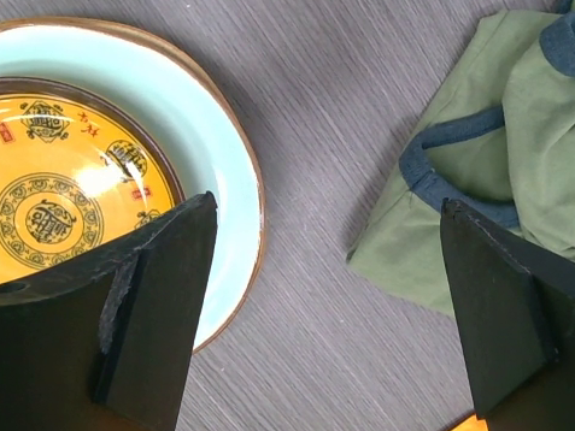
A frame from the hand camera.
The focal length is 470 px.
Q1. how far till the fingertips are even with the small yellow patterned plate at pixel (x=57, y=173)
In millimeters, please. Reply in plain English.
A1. About 64 mm, forward only.

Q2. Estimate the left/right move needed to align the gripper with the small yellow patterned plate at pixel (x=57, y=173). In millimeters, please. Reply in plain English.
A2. 141 mm left, more or less.

